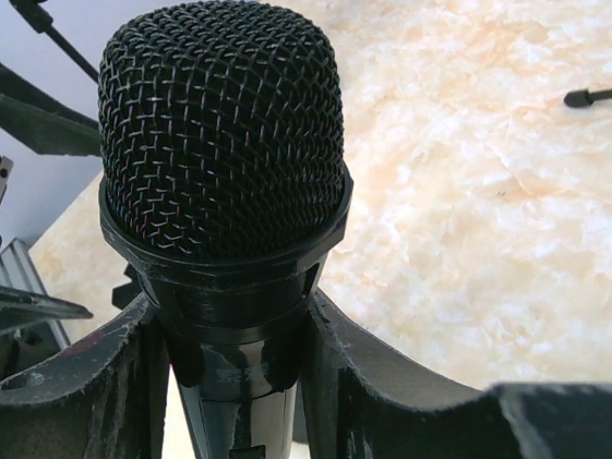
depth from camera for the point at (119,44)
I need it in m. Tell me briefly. About 0.069 meters.
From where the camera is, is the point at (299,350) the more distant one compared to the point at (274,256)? yes
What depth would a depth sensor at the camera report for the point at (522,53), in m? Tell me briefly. I'd say 0.521 meters.
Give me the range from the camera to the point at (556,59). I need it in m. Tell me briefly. Somewhere near 0.501 meters.
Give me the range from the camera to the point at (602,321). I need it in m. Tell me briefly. Approximately 0.370 meters.
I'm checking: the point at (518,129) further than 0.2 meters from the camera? yes
